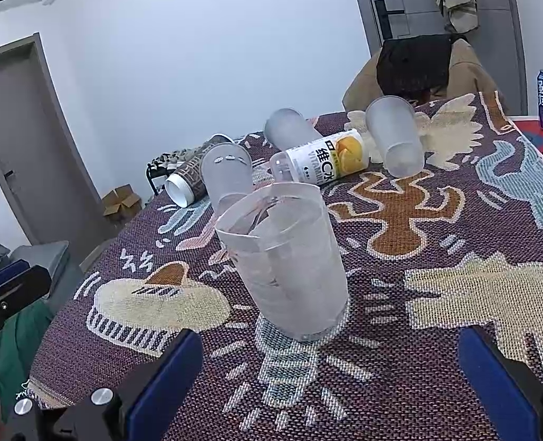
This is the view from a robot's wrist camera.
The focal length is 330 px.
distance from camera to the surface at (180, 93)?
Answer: 2.104 m
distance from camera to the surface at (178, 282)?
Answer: 0.367 m
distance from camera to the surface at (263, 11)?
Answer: 1.643 m
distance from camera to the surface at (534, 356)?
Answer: 0.144 m
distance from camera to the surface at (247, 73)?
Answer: 1.895 m
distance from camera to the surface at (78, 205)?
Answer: 2.590 m
